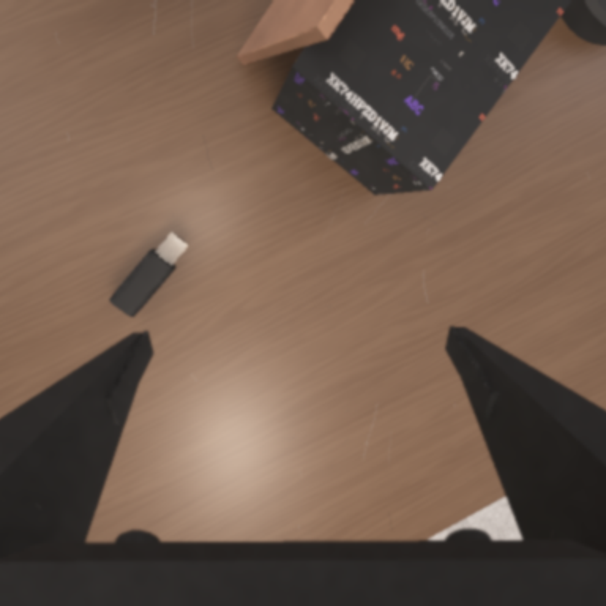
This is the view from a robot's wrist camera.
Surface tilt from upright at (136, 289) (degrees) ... 89
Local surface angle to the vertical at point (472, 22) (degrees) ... 90
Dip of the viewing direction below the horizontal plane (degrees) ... 72
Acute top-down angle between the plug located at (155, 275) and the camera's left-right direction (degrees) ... 48
